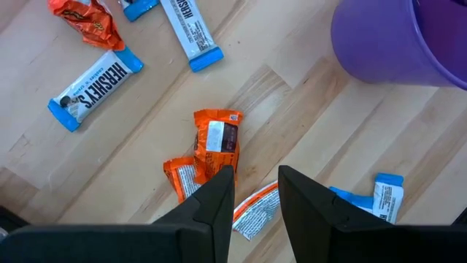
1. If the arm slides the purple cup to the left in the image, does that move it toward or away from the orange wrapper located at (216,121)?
toward
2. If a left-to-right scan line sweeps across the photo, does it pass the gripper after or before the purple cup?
before
